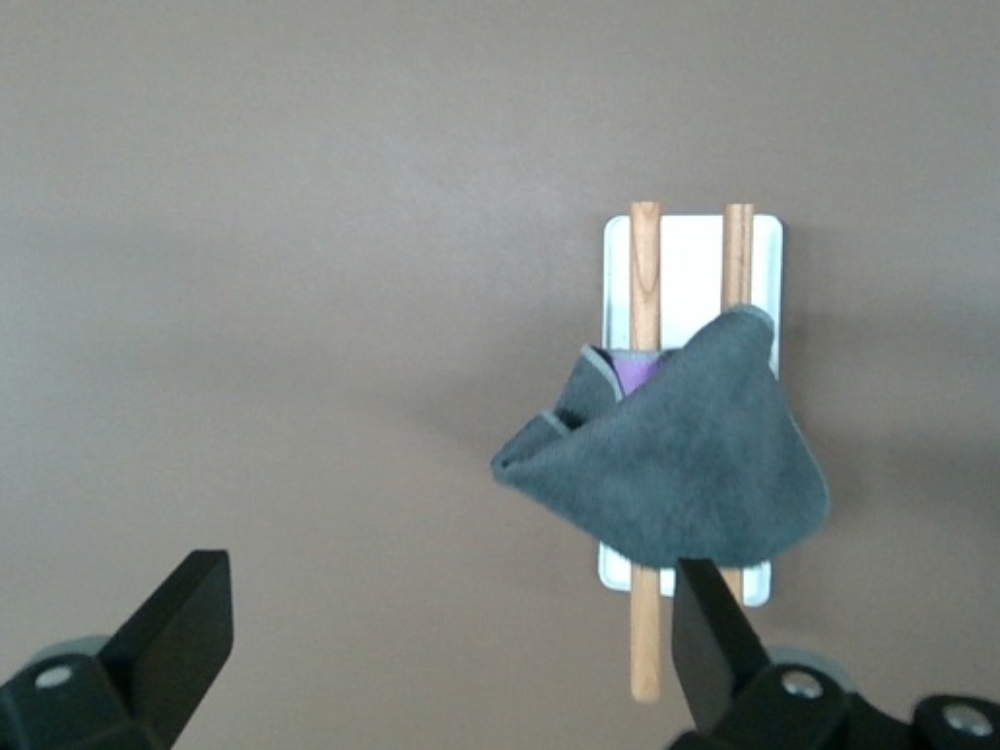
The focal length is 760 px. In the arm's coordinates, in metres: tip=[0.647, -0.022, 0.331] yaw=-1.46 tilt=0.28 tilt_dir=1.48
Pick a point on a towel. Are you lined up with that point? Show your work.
Towel: at (678, 463)
Going straight down, the gripper lands at: (588, 437)
Gap right in the image ≈ 0.039 m
Gap up in the image ≈ -0.013 m
Image right, in the arm's axes = (cos(yaw), sin(yaw)) = (cos(-1.46), sin(-1.46)) = (0.111, -0.994)
Image up, in the arm's axes = (-sin(yaw), cos(yaw)) = (0.994, 0.111)
Move = gap right · image right + gap up · image up = 0.039 · (0.111, -0.994) + (-0.013) · (0.994, 0.111) = (-0.009, -0.040) m
Target = tip + move = (0.647, -0.022) + (-0.009, -0.040) = (0.638, -0.062) m
Length of the move = √((-0.009)² + (-0.040)²) = 0.041 m
Lined up (within 0.02 m)? 0.041 ≥ 0.02, so no
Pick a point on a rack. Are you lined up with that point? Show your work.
Rack: at (767, 259)
Going straight down, the gripper lands at: (588, 437)
Gap right in the image ≈ 0.088 m
Gap up in the image ≈ 0.084 m
Image right, in the arm's axes = (cos(yaw), sin(yaw)) = (cos(-1.46), sin(-1.46)) = (0.111, -0.994)
Image up, in the arm's axes = (-sin(yaw), cos(yaw)) = (0.994, 0.111)
Move = gap right · image right + gap up · image up = 0.088 · (0.111, -0.994) + 0.084 · (0.994, 0.111) = (0.093, -0.078) m
Target = tip + move = (0.647, -0.022) + (0.093, -0.078) = (0.740, -0.100) m
Length of the move = √(0.093² + (-0.078)²) = 0.121 m
Lined up (within 0.02 m)? 0.121 ≥ 0.02, so no
